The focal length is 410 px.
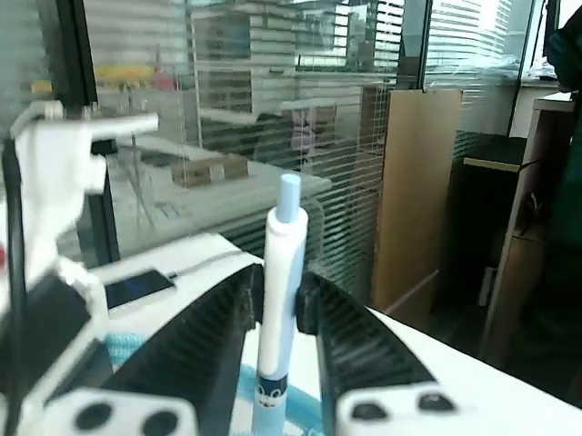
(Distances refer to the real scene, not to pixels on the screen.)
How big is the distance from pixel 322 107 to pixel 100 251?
60.8 cm

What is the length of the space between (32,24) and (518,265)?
1.283 m

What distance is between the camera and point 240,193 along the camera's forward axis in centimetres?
91.9

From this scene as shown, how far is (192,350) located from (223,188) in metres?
0.809

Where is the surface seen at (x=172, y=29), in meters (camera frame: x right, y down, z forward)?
(-0.227, -0.331, 0.722)

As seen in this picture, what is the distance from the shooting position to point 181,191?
81.5 centimetres

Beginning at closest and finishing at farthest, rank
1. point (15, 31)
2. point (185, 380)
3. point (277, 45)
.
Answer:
1. point (185, 380)
2. point (15, 31)
3. point (277, 45)

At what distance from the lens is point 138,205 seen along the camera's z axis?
2.474ft

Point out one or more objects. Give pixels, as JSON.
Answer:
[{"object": "pen", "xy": [280, 263]}]

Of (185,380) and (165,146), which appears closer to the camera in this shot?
(185,380)

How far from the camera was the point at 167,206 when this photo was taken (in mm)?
800

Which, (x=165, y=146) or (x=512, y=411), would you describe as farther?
(x=165, y=146)

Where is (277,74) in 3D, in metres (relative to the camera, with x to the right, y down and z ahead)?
(-0.053, -0.316, 0.897)

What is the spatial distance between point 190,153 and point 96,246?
247mm

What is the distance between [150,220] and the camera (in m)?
0.779

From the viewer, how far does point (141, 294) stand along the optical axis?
0.525 metres

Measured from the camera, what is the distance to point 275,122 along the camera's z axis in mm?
931

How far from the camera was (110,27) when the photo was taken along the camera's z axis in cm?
65.5
